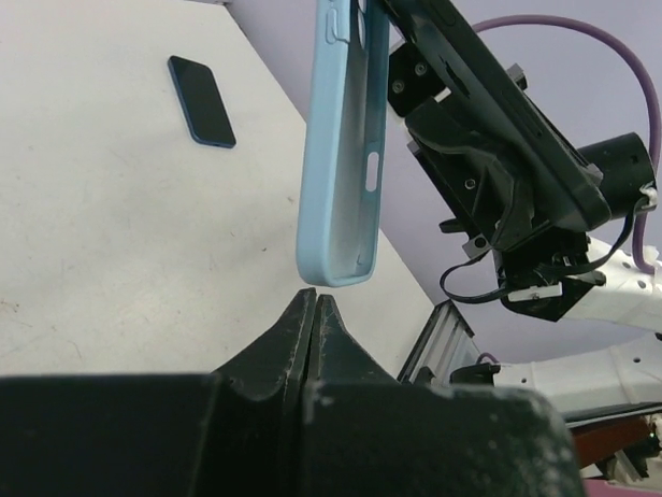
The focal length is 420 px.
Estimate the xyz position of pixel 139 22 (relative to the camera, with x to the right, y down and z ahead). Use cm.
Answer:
(-27.4, -32.3, 60.0)

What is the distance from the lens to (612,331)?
754mm

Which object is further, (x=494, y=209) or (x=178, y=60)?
(x=178, y=60)

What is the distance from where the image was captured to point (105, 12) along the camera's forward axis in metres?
0.563

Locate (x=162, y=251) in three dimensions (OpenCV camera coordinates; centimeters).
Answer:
(-18.4, 0.3, 46.1)

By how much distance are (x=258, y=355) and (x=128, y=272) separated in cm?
38.2

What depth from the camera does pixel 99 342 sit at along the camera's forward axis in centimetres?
37.3

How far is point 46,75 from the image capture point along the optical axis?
45.7 centimetres

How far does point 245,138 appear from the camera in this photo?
652 mm

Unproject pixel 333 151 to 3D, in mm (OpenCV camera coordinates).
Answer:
(1, -34, 149)

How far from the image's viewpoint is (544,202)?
0.639ft

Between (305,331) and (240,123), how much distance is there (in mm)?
611

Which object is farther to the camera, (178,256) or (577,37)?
(577,37)

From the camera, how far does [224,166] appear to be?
23.21 inches

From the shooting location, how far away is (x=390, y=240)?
33.69 inches

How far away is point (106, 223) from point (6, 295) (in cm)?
11.6

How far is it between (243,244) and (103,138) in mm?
200

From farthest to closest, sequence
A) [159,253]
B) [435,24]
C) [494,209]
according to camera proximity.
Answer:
[159,253] → [494,209] → [435,24]

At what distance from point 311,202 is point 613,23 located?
684 mm

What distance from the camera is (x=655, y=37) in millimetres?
590

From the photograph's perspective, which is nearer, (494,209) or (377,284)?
(494,209)

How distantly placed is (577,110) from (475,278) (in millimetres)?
340

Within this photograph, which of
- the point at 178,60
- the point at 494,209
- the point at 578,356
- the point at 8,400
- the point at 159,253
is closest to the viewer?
the point at 8,400
